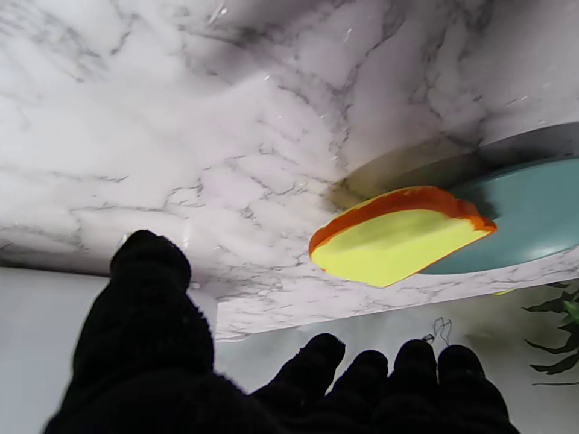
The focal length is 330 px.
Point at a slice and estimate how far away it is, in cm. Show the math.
Pixel: (393, 234)
Endpoints: (324, 270), (463, 200)
Span in pixels = sqrt((463 - 324)^2 + (270 - 200)^2) = 156 px
Actual span: about 9.8 cm
Distance from the camera = focal length * actual span / span in pixels = 330 * 9.8 / 156 = 20.7 cm
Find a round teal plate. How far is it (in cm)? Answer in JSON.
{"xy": [554, 202], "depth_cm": 22.8}
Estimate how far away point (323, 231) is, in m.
0.194
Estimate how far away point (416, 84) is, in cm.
14.3
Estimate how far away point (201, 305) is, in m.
0.332
